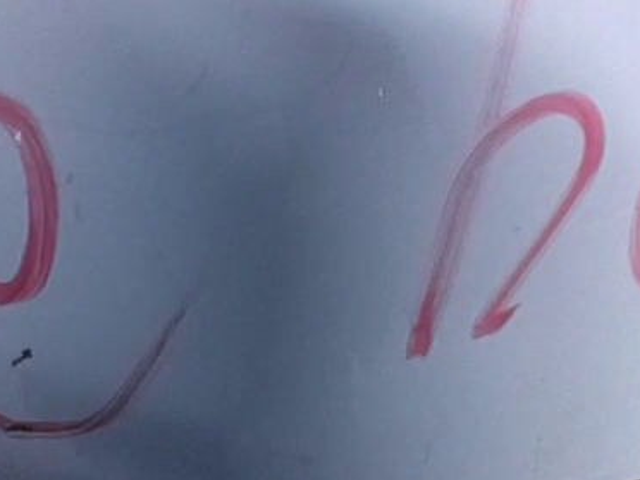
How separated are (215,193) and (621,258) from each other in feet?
0.147

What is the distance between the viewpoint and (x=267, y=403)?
0.215 ft

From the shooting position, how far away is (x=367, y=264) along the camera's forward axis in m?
0.060

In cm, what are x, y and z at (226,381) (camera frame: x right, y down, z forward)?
(-1.0, 1.5, 6.5)

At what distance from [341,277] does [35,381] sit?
0.037 meters

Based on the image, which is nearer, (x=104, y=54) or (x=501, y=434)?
(x=104, y=54)

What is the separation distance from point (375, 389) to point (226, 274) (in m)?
0.021

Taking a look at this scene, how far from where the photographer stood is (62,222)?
0.181ft

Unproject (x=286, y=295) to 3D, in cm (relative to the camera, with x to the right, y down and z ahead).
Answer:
(-0.3, 0.6, 6.1)

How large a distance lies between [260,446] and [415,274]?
1.06 inches

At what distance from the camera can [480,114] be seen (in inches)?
2.18

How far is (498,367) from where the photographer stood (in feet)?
0.218

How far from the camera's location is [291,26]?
0.164 ft

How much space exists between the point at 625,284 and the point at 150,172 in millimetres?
53

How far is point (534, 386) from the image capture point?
0.068 meters

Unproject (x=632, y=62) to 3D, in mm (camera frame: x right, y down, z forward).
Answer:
(32, -19, 56)

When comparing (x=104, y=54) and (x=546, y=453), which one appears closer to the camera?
(x=104, y=54)

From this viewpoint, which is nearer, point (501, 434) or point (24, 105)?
point (24, 105)

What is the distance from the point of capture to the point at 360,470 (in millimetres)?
70

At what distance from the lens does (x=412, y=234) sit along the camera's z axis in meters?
0.059

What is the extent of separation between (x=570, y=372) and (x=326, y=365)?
3.0cm
